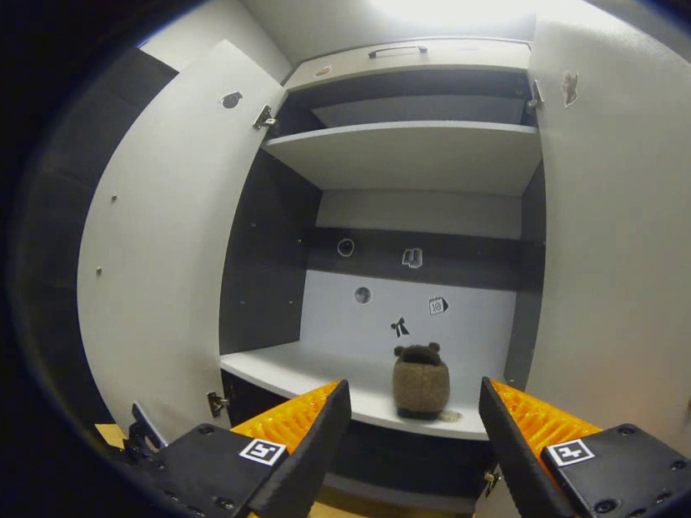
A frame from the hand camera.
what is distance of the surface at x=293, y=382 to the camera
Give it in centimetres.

36.5

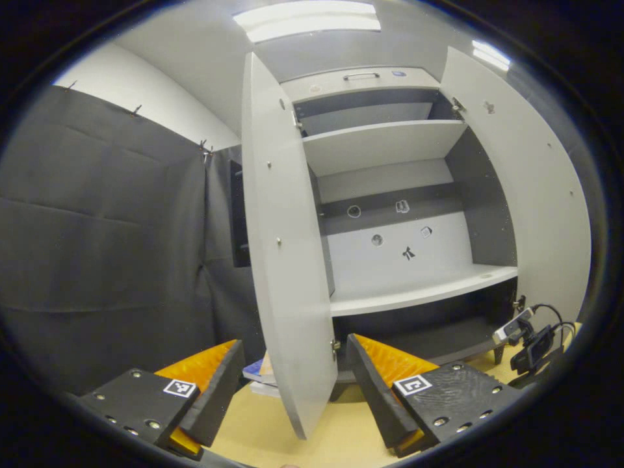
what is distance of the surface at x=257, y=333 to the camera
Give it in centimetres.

73.7

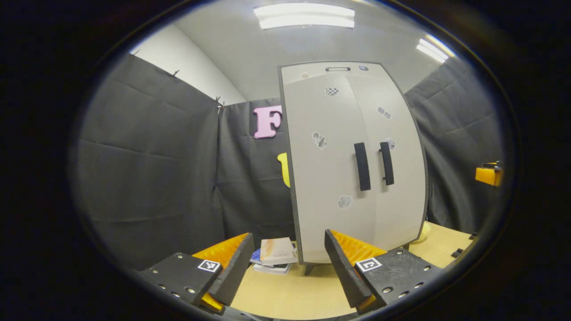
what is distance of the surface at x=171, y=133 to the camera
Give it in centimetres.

71.9

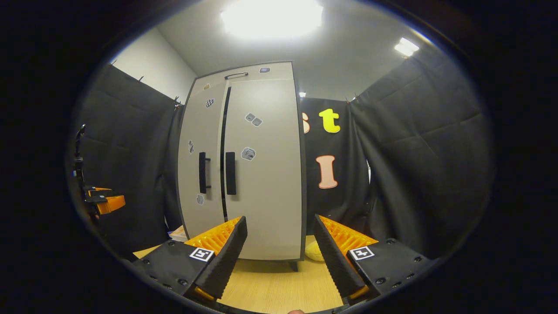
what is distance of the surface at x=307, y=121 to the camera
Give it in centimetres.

125.5

